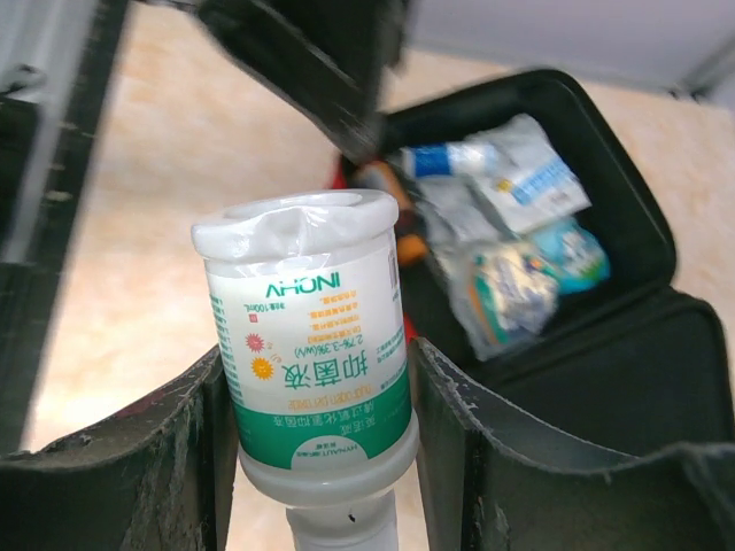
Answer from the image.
[request] What's the depth to the white green-label bottle near [315, 288]? (Unit: centimeters) Answer in JSON.
[reply] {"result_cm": 9.6}
[request] What's the depth to the spot at [385, 163]? (Unit: centimeters) Answer in JSON.
[reply] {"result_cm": 45.0}
[request] What's the depth to the spot at [408, 111]? (Unit: centimeters) Answer in JSON.
[reply] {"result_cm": 42.6}
[request] What's the depth to the spot at [666, 196]? (Unit: centimeters) Answer in JSON.
[reply] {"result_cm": 56.5}
